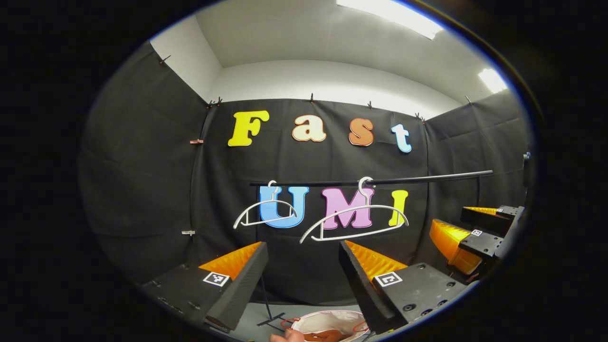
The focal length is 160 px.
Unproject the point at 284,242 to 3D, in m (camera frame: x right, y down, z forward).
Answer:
(-0.117, 0.507, 0.857)

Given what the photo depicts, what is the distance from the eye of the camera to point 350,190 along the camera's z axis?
0.903 metres

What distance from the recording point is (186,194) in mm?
802

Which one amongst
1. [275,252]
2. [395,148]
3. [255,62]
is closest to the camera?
[275,252]

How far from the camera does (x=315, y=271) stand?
80.6cm

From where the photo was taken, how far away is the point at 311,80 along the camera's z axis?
1574 mm

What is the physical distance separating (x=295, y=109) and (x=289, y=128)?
0.194 m

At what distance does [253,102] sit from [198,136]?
0.540m

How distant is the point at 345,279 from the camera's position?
31.02 inches

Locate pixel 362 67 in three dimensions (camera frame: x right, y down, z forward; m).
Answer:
(0.897, -1.789, 1.617)

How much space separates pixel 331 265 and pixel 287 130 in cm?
108.9

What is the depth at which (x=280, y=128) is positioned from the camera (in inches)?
40.19

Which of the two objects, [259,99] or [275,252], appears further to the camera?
[259,99]

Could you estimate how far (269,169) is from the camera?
0.965 metres

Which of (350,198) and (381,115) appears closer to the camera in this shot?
(350,198)

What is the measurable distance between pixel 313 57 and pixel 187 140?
2.112 m

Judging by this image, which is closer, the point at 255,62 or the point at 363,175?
the point at 363,175

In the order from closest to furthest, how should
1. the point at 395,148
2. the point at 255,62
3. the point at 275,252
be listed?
the point at 275,252 → the point at 395,148 → the point at 255,62

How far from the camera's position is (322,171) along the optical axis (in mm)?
957

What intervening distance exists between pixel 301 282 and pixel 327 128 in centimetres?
125.4

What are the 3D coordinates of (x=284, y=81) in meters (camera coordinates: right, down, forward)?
(-0.226, -1.285, 1.570)

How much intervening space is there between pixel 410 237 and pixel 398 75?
2528mm

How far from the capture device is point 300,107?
3.501 feet
